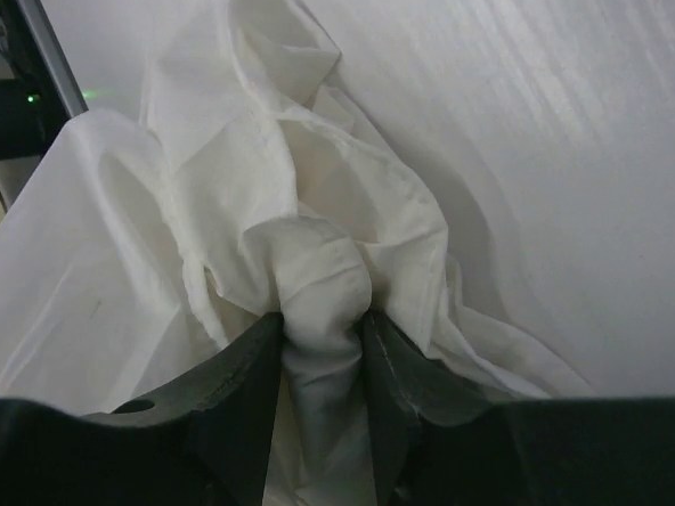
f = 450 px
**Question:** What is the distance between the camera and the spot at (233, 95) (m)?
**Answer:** 0.138 m

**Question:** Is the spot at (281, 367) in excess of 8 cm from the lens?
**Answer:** yes

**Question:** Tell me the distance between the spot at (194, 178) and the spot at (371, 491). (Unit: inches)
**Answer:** 4.4 in

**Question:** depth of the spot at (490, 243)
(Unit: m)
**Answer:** 0.111 m

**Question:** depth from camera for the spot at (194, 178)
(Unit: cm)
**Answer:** 14.2 cm

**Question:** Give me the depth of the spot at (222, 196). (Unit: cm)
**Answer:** 14.1 cm

